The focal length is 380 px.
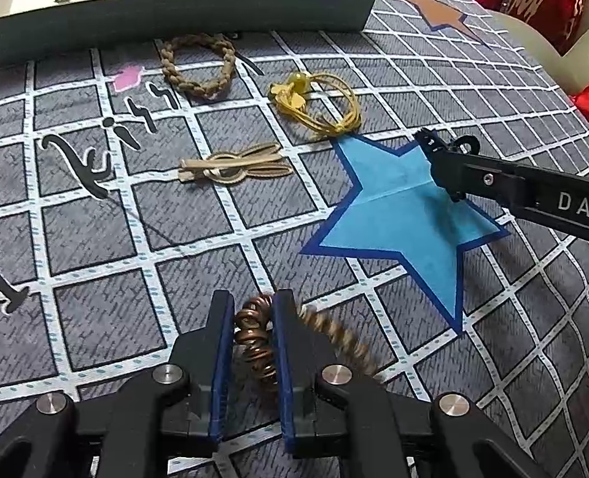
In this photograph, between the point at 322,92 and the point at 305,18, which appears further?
the point at 305,18

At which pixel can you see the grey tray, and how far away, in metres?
(183, 27), 0.210 metres

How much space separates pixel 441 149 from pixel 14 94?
0.24 m

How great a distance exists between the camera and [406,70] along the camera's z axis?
270mm

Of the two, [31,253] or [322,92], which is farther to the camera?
[322,92]

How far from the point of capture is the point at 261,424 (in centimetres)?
12.5

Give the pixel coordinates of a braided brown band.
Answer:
(198, 67)

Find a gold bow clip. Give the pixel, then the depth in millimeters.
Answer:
[234, 167], 173 millimeters

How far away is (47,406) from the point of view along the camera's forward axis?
0.196 ft

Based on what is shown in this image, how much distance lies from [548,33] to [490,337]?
4.774 ft

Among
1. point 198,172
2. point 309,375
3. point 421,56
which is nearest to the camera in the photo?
point 309,375

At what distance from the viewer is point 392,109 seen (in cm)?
23.7

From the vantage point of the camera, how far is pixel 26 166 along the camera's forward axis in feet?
0.46

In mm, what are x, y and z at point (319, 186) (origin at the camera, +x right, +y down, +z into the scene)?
(12, -26, 185)

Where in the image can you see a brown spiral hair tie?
[258,346]

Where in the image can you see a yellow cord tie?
(317, 100)

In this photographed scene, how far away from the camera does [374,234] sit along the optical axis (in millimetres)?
181

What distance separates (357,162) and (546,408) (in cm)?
17.8

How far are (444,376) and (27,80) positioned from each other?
26.9 cm

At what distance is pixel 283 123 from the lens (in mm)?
201

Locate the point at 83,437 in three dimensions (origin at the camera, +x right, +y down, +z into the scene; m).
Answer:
(-0.041, 0.042, 0.061)

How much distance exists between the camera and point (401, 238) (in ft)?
0.61
